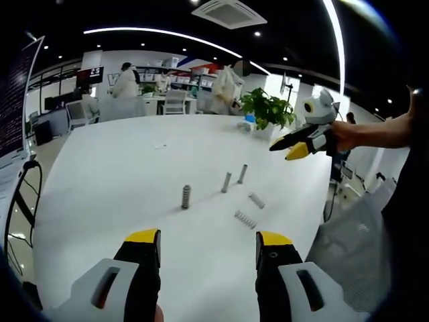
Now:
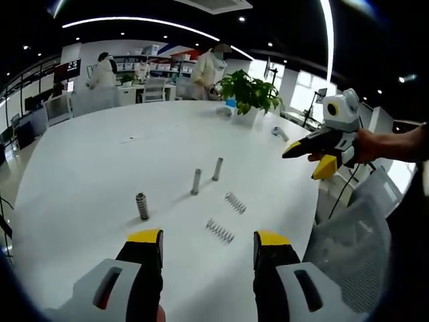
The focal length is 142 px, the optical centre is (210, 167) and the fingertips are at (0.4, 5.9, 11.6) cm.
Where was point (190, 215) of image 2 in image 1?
[221, 207]
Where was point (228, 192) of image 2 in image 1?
[250, 193]
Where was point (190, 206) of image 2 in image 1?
[220, 201]
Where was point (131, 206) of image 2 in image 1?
[170, 199]
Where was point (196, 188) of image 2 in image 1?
[226, 187]
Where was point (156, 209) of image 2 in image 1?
[194, 201]
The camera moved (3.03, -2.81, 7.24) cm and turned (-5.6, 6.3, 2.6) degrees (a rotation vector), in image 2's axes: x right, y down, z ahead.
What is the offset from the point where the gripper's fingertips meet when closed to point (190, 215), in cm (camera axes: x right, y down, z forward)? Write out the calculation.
In image 1: (221, 207)
Lens distortion: small
With the camera's turn undone = (221, 207) rotated by (5.6, -6.3, -2.6) degrees = (207, 192)
Parallax in y = 192 - 215 = -23 px
Pixels from centre = 192 - 167 = 25 px
Depth = (focal length * move down - pixels from centre * move ahead) / parallax = (142 * (-2.81) - 25 * 7.24) / (-23) = (-399.02 - 181) / (-23) = -580.02 / (-23) = 25.2 cm
Right of the camera ≈ -3.9 cm
Down from the camera ≈ 8.9 cm
From the fingertips = (right, down, depth) - fingertips = (-3.9, 8.9, 25.2) - (0.4, 5.9, 11.6) = (-4.3, 3.0, 13.6) cm
Between the fingers? no
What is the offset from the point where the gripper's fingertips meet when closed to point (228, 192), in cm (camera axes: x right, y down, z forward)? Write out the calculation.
In image 1: (250, 193)
Lens distortion: small
With the camera's turn undone = (250, 193) rotated by (5.6, -6.3, -2.6) degrees = (234, 177)
Parallax in y = 177 - 192 = -15 px
Pixels from centre = 177 - 167 = 10 px
Depth = (focal length * move down - pixels from centre * move ahead) / parallax = (142 * (-2.81) - 10 * 7.24) / (-15) = (-399.02 - 72.4) / (-15) = -471.42 / (-15) = 31.4 cm
Right of the camera ≈ 3.9 cm
Down from the camera ≈ 5.8 cm
From the fingertips = (right, down, depth) - fingertips = (3.9, 5.8, 31.4) - (0.4, 5.9, 11.6) = (3.5, -0.1, 19.8) cm
Between the fingers? no
